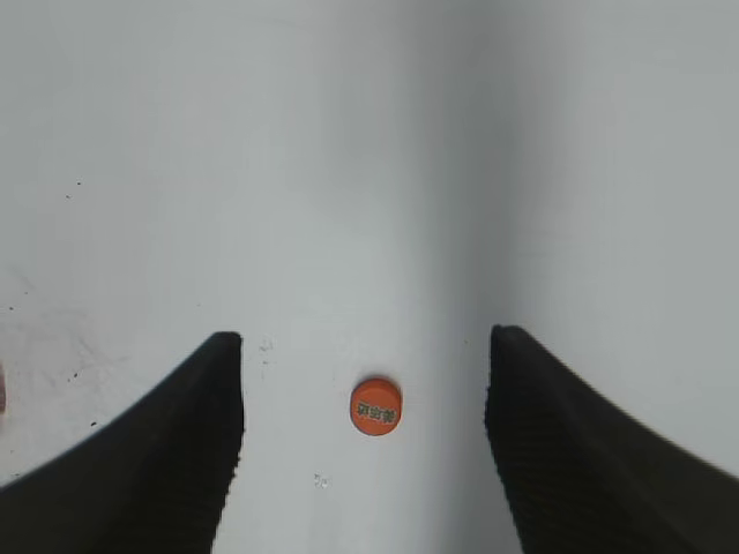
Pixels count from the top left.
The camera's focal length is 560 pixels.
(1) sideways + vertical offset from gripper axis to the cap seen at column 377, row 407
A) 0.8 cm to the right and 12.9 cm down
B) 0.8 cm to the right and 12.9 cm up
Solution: A)
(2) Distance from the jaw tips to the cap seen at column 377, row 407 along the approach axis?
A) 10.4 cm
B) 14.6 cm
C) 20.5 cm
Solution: B)
